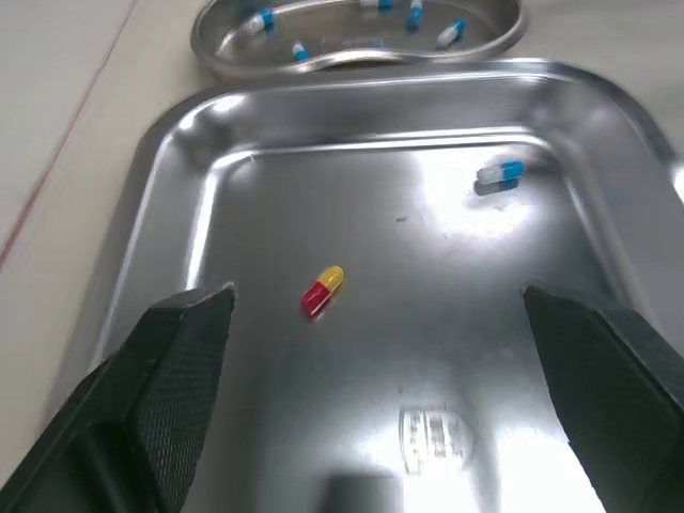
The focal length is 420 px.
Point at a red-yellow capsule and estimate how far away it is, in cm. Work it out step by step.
Position in the image: (322, 291)
Edges: (305, 309), (341, 268)
Apparent size = √((341 - 305)² + (309 - 268)²) = 55 px
Physical size ≈ 2.0 cm
Distance from the camera = focal length × physical size / apparent size = 420 × 2.0 / 55 = 15.3 cm
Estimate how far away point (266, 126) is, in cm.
19.9
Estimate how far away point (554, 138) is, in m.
0.187
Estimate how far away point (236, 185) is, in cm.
19.2
